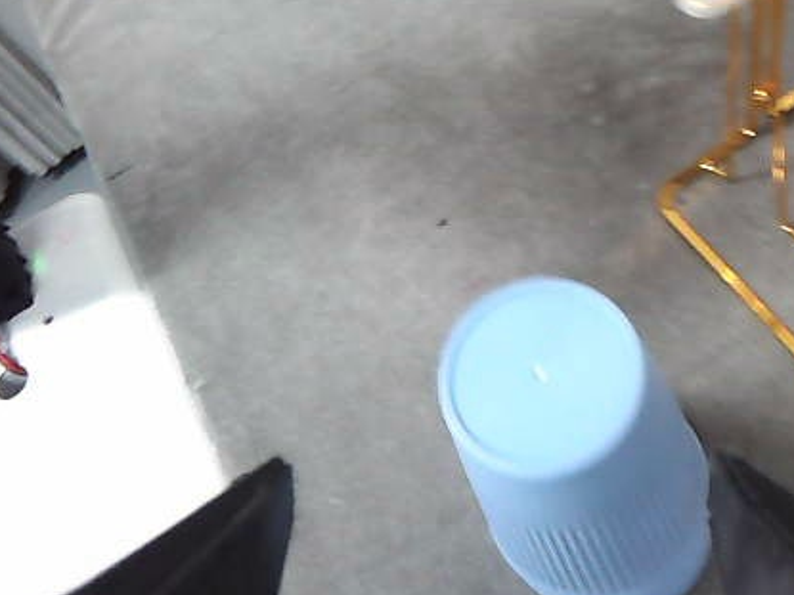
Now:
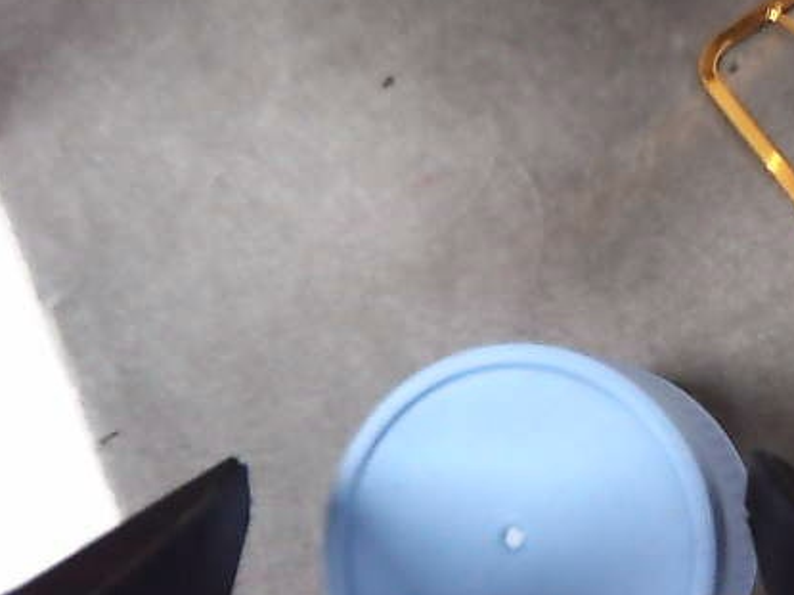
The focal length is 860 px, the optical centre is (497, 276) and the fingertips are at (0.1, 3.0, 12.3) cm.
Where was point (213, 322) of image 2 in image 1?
[317, 391]
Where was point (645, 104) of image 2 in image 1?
[623, 227]
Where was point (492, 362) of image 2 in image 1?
[517, 293]
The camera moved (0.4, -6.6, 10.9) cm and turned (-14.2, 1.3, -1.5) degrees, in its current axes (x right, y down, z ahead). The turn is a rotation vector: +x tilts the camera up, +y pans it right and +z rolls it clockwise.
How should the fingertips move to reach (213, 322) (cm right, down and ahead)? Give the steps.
Match in image 1: (317, 391)
Lens distortion: small
Corrected for the turn = (317, 391) rotated by (14.2, -1.3, 1.5) degrees = (297, 172)
Shift in y = 172 - 322 = -150 px
Pixels from centre = 172 - 276 = -104 px
Depth = (focal length * move down - pixels from centre * move ahead) / shift = (860 * (-6.6) - (-104) * 10.9) / (-150) = (-5676 - (-1133.6)) / (-150) = -4542.4 / (-150) = 30.3 cm
Right of the camera = (x - centre x) * depth / focal length = (213 - 497) * 30.3 / 860 = -10.0 cm
Down from the camera = (y - centre y) * depth / focal length = (322 - 276) * 30.3 / 860 = 1.6 cm
Offset = (right, down, depth) - fingertips = (-10.0, 1.6, 30.3) - (0.1, 3.0, 12.3) = (-10.1, -1.4, 18.0) cm
Between the fingers? no
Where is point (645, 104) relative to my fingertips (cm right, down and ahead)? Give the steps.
Match in image 1: (623, 227)
Lens distortion: small
Corrected for the turn = (623, 227) rotated by (14.2, -1.3, 1.5) degrees = (613, 9)
Shift in y = 9 - 104 = -95 px
Pixels from centre = 9 - 276 = -267 px
Depth = (focal length * move down - pixels from centre * move ahead) / shift = (860 * (-6.6) - (-267) * 10.9) / (-95) = (-5676 - (-2910.3)) / (-95) = -2765.7 / (-95) = 29.1 cm
Right of the camera = (x - centre x) * depth / focal length = (645 - 497) * 29.1 / 860 = 5.0 cm
Down from the camera = (y - centre y) * depth / focal length = (104 - 276) * 29.1 / 860 = -5.8 cm
Offset = (right, down, depth) - fingertips = (5.0, -5.8, 29.1) - (0.1, 3.0, 12.3) = (4.9, -8.8, 16.8) cm
Between the fingers? no
